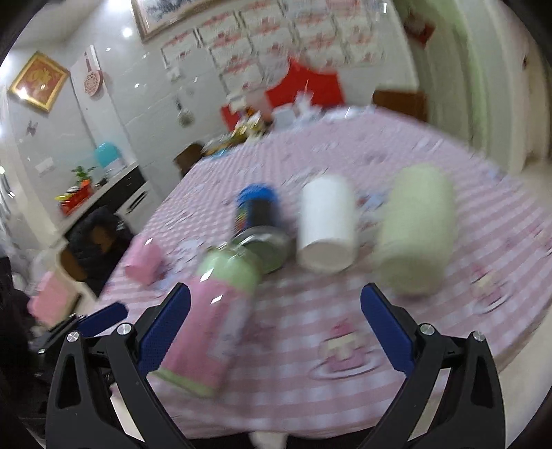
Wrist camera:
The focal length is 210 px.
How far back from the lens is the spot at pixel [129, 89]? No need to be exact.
That's 101 cm.
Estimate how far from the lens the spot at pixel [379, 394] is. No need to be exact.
It's roughly 10 cm from the lens.
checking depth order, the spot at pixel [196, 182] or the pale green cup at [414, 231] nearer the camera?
The pale green cup at [414, 231], it seems.
